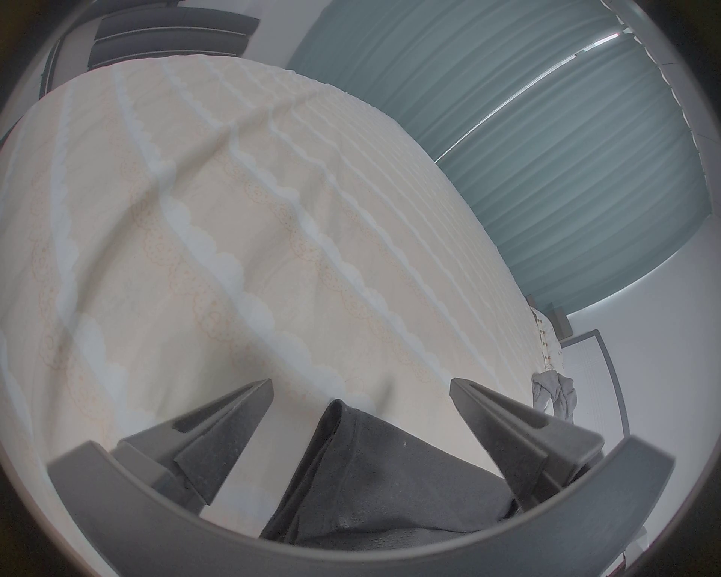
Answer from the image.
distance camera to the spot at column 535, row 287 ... 129.1 cm
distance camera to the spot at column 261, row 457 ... 7.0 cm
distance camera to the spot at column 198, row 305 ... 8.0 cm
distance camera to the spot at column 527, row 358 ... 48.6 cm
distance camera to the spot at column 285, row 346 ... 10.3 cm
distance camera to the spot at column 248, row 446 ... 6.9 cm
